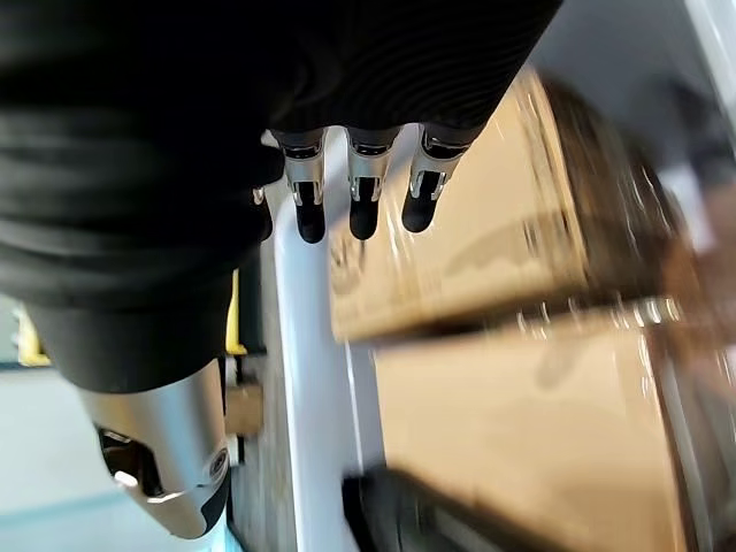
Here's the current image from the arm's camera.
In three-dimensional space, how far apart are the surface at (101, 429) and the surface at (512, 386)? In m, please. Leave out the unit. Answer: 0.249
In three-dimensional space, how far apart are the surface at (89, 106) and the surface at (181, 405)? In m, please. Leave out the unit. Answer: 0.051
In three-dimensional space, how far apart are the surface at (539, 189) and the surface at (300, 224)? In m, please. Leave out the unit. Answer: 0.134
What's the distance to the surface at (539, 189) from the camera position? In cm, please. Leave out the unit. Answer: 20.0
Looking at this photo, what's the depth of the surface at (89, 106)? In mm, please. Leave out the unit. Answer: 40
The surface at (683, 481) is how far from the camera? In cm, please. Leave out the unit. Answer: 17.6
